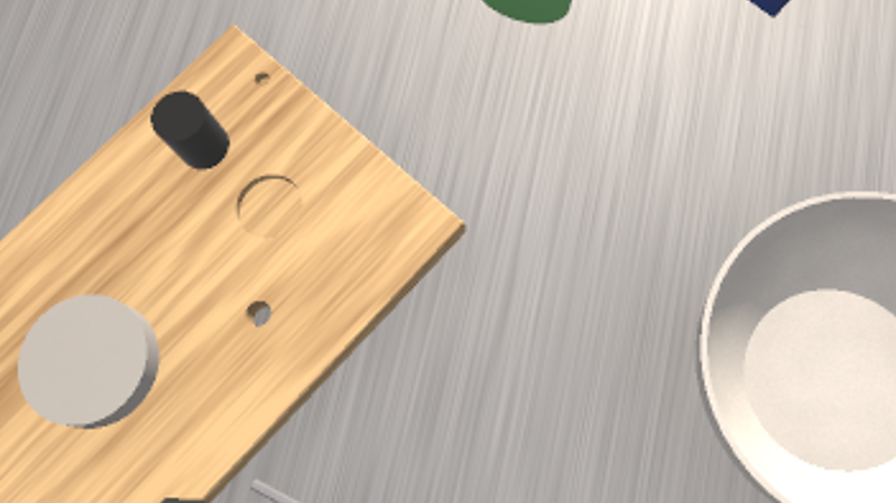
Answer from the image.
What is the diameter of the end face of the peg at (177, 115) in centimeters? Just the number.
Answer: 1.6
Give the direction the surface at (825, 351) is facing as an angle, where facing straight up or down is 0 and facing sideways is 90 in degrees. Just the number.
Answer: 0
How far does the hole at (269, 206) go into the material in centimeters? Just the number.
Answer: 0.4
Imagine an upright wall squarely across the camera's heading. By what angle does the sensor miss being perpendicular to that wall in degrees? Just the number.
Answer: 17
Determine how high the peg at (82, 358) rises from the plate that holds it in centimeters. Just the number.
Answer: 0.9
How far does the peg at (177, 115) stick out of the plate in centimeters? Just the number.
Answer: 2.3
